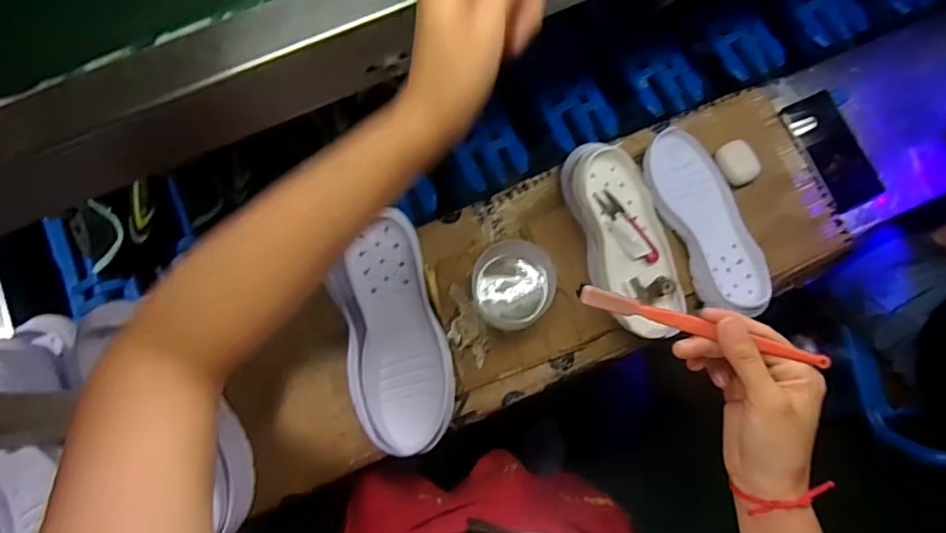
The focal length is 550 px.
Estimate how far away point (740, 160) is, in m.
0.724
